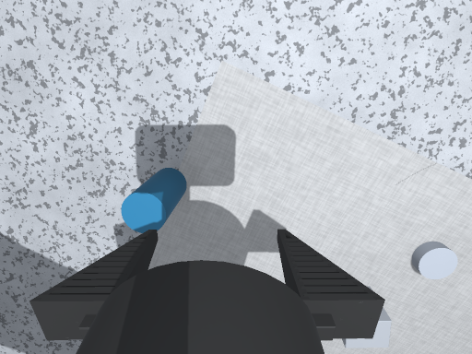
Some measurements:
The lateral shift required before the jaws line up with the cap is 7 in to the right.
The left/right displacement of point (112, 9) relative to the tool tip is 3 in to the left.
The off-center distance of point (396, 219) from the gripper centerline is 6 in to the right.
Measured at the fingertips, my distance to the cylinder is 2 in.
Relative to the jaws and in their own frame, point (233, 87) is 0 in to the right, 3 in up and 4 in forward.
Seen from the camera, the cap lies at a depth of 9 in.
